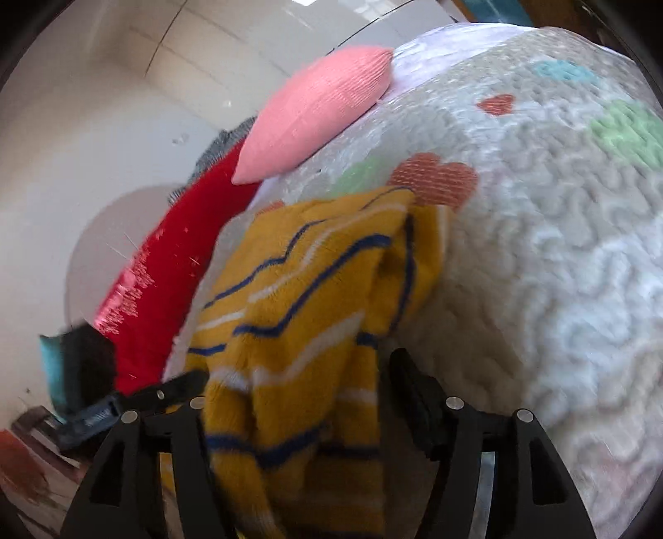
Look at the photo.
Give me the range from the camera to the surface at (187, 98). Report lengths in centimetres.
165.7 cm.
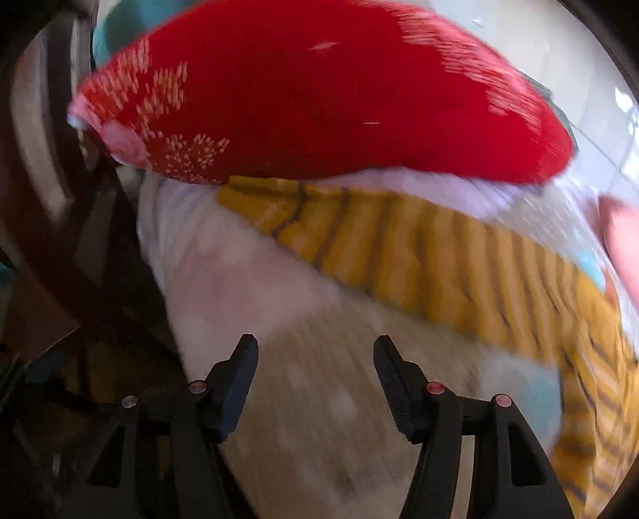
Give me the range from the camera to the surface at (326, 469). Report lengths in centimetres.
12.0 cm.
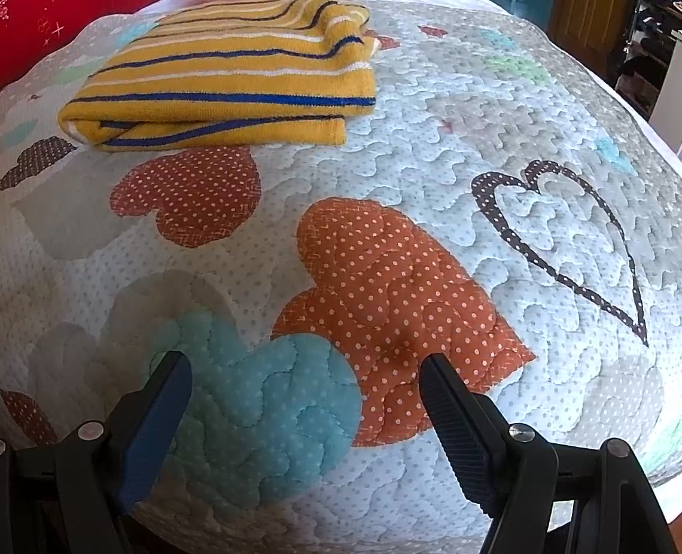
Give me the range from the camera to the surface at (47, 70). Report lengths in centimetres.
37.3 cm.
